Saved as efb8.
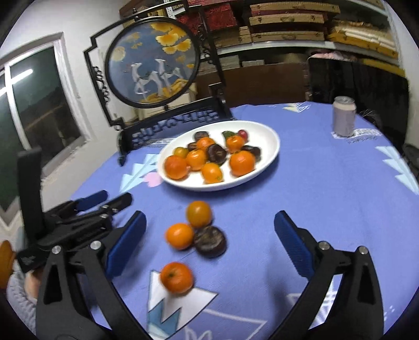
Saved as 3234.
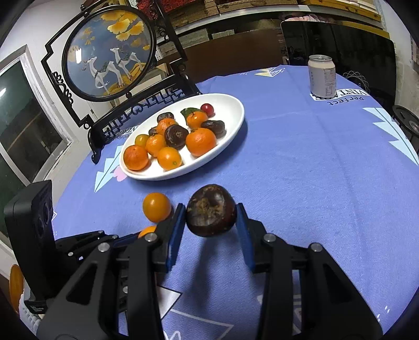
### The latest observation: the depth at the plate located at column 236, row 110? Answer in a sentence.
The plate located at column 236, row 110 appears at a camera distance of 27.8 cm.

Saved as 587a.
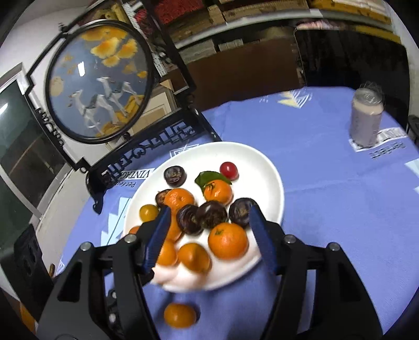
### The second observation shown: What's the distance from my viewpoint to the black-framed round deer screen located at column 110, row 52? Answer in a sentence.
The black-framed round deer screen located at column 110, row 52 is at a depth of 30.3 cm.

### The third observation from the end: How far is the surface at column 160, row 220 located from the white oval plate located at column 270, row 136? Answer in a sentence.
distance from the surface at column 160, row 220 to the white oval plate located at column 270, row 136 is roughly 26.9 cm

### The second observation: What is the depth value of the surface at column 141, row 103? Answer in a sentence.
The distance from the camera to the surface at column 141, row 103 is 43.4 cm.

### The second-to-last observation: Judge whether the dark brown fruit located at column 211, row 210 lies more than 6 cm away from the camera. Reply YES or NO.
YES.

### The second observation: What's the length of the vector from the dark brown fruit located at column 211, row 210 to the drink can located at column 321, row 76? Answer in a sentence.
A string stretched from the dark brown fruit located at column 211, row 210 to the drink can located at column 321, row 76 would measure 33.2 cm.

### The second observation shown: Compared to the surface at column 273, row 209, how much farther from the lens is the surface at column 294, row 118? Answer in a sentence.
Subtracting the depth of the surface at column 273, row 209 from that of the surface at column 294, row 118 gives 8.9 cm.

